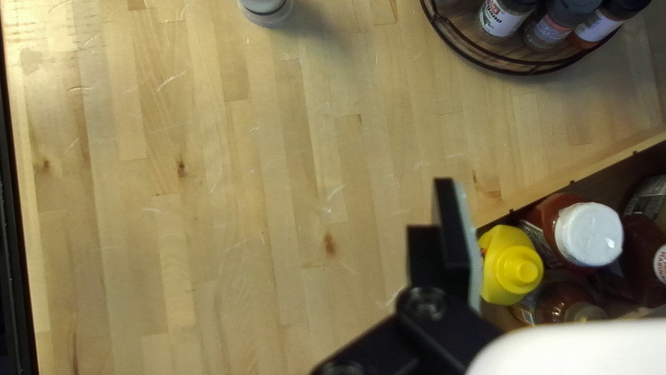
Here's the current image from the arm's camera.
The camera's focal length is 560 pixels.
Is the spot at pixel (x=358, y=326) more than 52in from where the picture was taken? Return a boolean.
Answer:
false
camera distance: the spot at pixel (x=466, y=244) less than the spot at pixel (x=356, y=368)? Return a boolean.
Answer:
false
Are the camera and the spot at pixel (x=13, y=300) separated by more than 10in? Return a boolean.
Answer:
true
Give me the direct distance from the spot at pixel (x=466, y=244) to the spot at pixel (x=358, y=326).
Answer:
around 19.0in
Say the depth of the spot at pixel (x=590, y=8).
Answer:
around 18.5in
